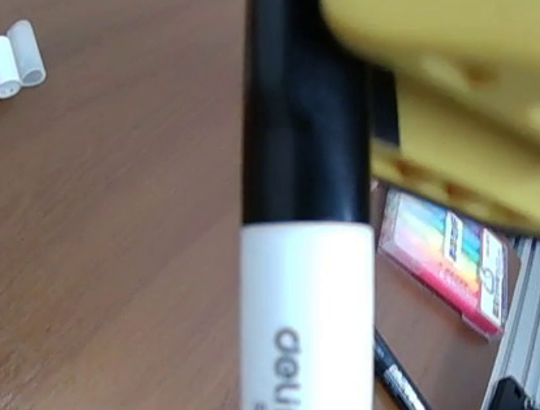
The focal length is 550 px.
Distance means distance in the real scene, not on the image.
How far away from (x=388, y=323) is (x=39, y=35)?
0.277 m

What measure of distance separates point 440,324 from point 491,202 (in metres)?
0.316

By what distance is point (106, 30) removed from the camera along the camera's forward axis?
314 mm

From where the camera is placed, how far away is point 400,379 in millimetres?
306

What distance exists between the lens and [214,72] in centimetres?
35.3

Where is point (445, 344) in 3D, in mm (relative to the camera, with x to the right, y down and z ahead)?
(124, 98, 367)

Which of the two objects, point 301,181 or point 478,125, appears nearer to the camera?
point 301,181

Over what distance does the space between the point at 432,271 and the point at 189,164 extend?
18.6 cm

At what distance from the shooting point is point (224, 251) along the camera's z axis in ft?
0.957

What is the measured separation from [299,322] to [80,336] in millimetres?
198

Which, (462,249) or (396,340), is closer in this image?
(396,340)

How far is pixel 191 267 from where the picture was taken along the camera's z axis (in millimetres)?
275

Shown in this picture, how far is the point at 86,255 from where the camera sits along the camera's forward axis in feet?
0.800

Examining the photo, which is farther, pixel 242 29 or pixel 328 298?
pixel 242 29

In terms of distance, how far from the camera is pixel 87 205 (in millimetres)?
256

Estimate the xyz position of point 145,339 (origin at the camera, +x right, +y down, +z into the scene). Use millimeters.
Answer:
(-58, 60, 242)

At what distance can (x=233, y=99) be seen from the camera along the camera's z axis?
1.154 ft
